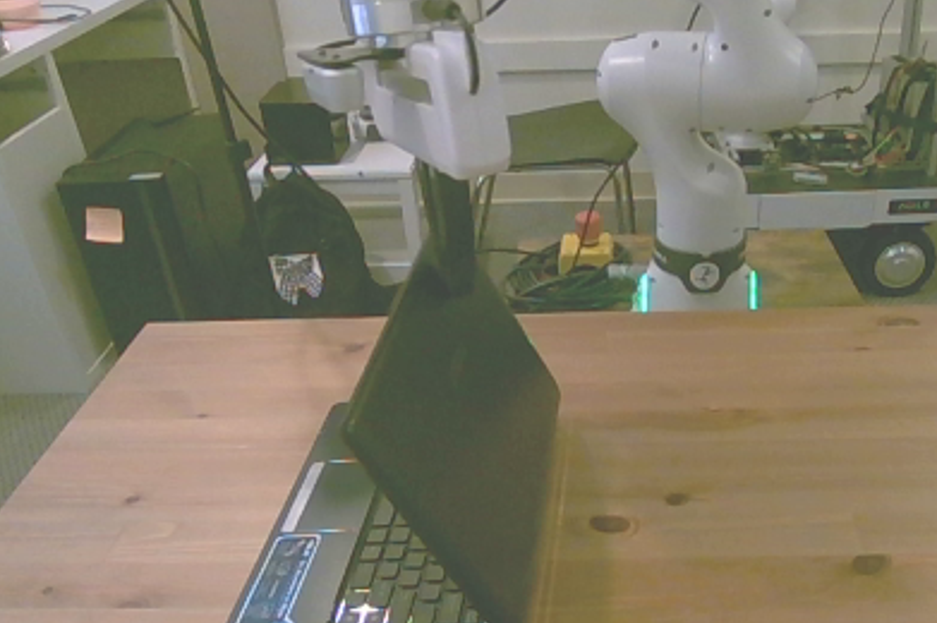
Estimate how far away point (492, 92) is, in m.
0.53
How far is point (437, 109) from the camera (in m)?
0.53
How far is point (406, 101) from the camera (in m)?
0.60
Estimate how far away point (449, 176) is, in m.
0.61
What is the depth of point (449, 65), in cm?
52.0
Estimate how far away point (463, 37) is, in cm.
50.9
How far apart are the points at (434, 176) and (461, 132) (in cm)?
8.5
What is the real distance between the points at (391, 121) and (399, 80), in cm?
4.2
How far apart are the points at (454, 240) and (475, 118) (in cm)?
12.5
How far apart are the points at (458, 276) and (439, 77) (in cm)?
16.7
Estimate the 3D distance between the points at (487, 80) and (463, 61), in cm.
1.9
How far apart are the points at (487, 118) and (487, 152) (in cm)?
1.9
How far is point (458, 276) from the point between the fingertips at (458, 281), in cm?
1.1
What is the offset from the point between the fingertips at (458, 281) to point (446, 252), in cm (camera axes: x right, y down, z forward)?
-0.5, -1.7, -2.5
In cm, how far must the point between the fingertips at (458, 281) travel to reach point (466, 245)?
3.2
